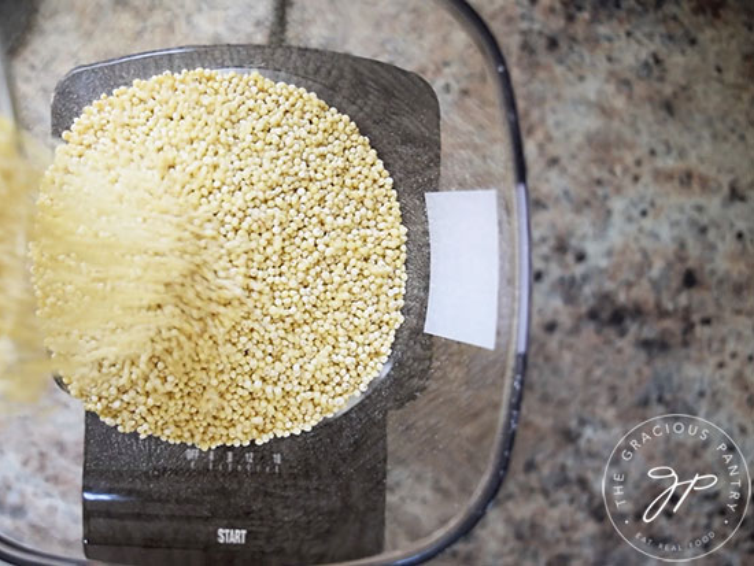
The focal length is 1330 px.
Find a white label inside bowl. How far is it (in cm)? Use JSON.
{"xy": [464, 266], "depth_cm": 34.9}
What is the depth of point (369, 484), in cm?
35.3
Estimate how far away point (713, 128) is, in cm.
36.0
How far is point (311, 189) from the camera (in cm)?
37.3
